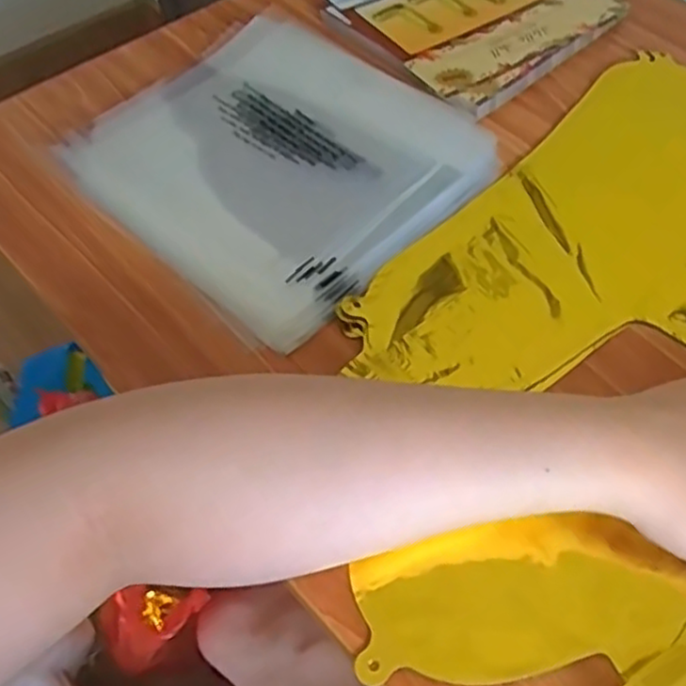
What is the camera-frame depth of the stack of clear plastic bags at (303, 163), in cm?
48.0
